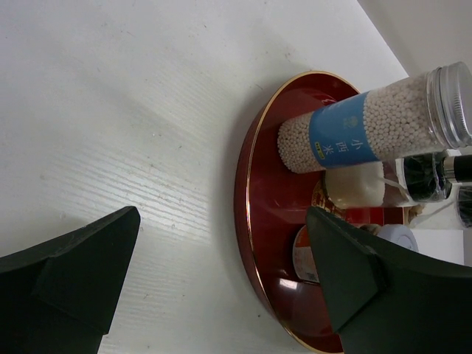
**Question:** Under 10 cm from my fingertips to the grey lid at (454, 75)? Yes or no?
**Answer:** no

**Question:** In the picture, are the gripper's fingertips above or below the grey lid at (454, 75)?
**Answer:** below

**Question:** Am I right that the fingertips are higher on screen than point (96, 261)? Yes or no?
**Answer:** yes

